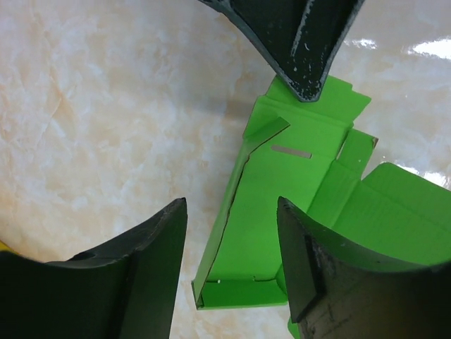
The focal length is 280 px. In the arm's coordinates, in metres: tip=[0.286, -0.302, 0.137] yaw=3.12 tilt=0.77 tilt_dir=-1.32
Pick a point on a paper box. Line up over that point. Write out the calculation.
Paper box: pixel (282, 183)
Going straight down, the gripper lands at: (245, 191)
Offset right in the picture ~ 0.022 m
Offset up in the picture ~ 0.002 m
Picture right, in the arm's axes = (cos(yaw), sin(yaw)) = (cos(3.12), sin(3.12)) = (-1.000, 0.022)
Picture up, in the arm's axes = (-sin(yaw), cos(yaw)) = (-0.022, -1.000)
Move = offset right * picture right + offset up * picture up = 0.022 * (-1.000, 0.022) + 0.002 * (-0.022, -1.000) = (-0.022, -0.002) m
New position = tip + move = (0.286, -0.302) + (-0.022, -0.002) = (0.264, -0.304) m
Length of the move = sqrt((-0.022)**2 + (-0.002)**2) = 0.022 m
Already lined up (within 0.02 m)? 0.022 >= 0.02, so no
